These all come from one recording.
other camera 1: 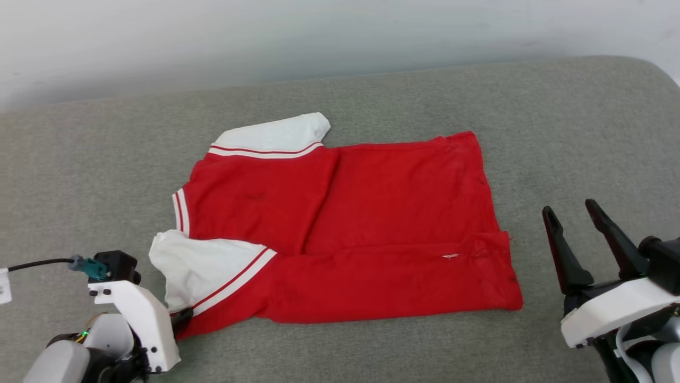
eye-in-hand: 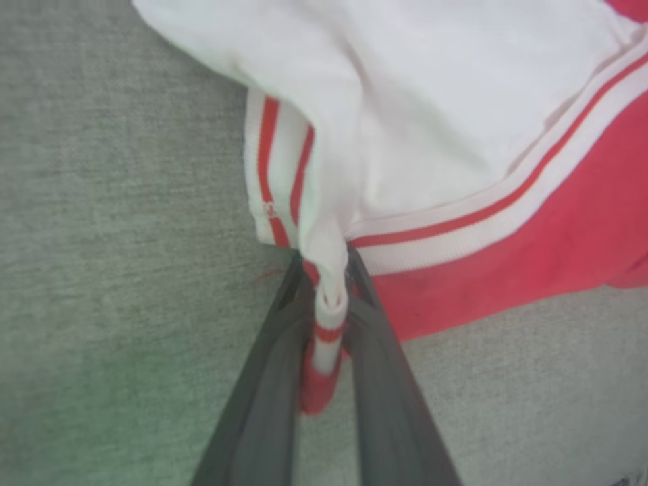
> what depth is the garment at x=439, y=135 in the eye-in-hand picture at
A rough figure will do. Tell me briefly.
The garment at x=439, y=135 in the eye-in-hand picture sits about 95 millimetres away.
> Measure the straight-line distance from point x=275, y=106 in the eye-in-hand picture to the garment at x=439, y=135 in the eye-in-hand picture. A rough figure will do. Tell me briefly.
Straight line: 48 millimetres.
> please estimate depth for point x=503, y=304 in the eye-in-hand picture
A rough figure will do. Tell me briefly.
About 116 millimetres.
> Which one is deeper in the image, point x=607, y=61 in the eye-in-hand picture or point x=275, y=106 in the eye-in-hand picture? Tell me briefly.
point x=607, y=61 in the eye-in-hand picture
